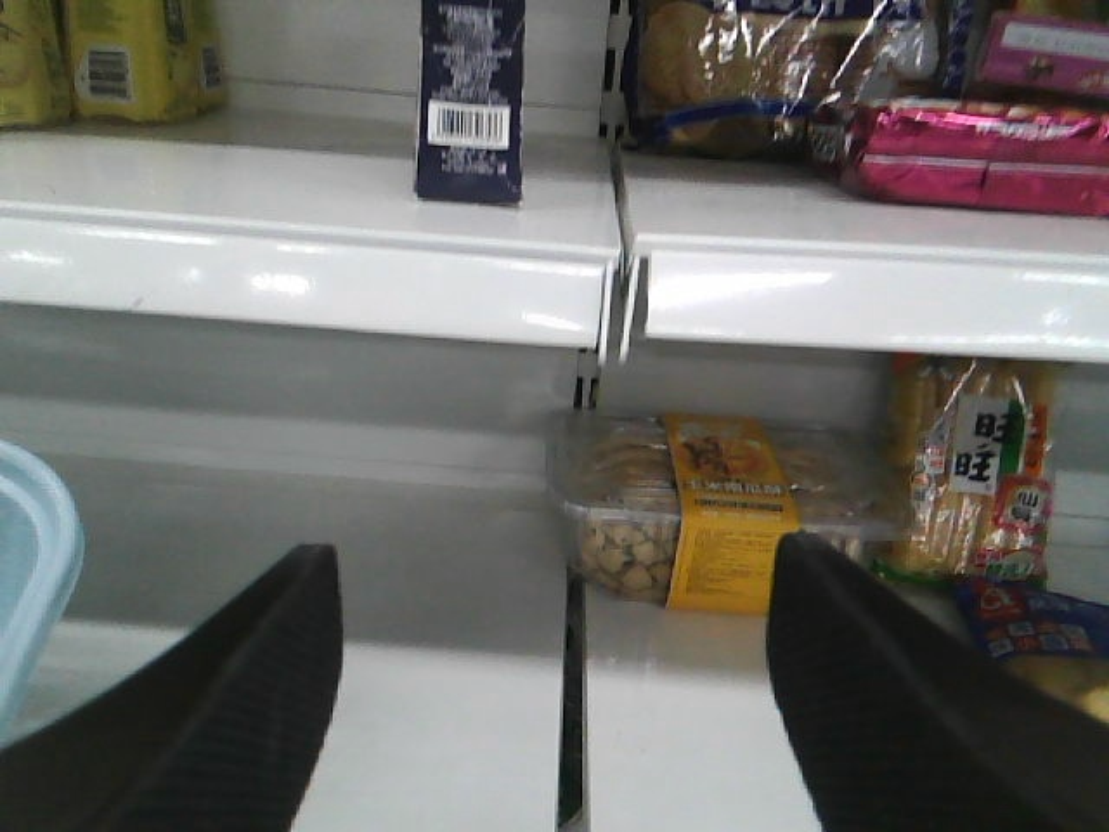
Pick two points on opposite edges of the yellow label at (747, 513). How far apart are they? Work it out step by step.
Physical size ≈ 7.5 cm
Edge pixels: (681, 515), (799, 513)
Apparent size = √((799 - 681)² + (515 - 513)²) = 118 px
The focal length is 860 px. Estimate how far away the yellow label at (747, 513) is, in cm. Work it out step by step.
Depth = focal length · physical size / apparent size = 860 · 7.5 / 118 = 54.7 cm
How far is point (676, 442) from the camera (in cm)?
61.7
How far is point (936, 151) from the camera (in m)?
0.35
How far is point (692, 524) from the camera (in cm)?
53.3
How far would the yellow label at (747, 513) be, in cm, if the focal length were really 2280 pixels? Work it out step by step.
Depth = focal length · physical size / apparent size = 2280 · 7.5 / 118 = 144.9 cm
